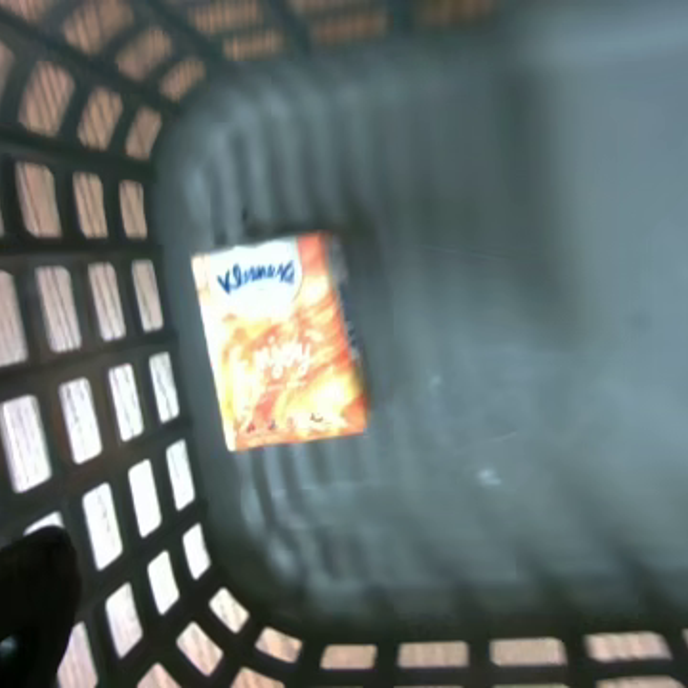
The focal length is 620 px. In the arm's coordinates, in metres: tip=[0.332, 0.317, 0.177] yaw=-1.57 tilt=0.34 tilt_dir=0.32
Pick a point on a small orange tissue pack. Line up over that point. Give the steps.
Small orange tissue pack: at (285, 356)
Going straight down, the gripper lands at: (437, 375)
Offset right in the picture ≈ -0.056 m
Offset up in the picture ≈ 0.010 m
Picture right, in the arm's axes = (cos(yaw), sin(yaw)) = (cos(-1.57), sin(-1.57)) = (0.001, -1.000)
Picture up, in the arm's axes = (-sin(yaw), cos(yaw)) = (1.000, 0.001)
Move = offset right × picture right + offset up × picture up = -0.056 × (0.001, -1.000) + 0.010 × (1.000, 0.001) = (0.010, 0.056) m
Goal = tip + move = (0.332, 0.317) + (0.010, 0.056) = (0.342, 0.373) m
Length of the move = √(0.010² + 0.056²) = 0.057 m
Already lined up (within 0.02 m)? 0.057 ≥ 0.02, so no
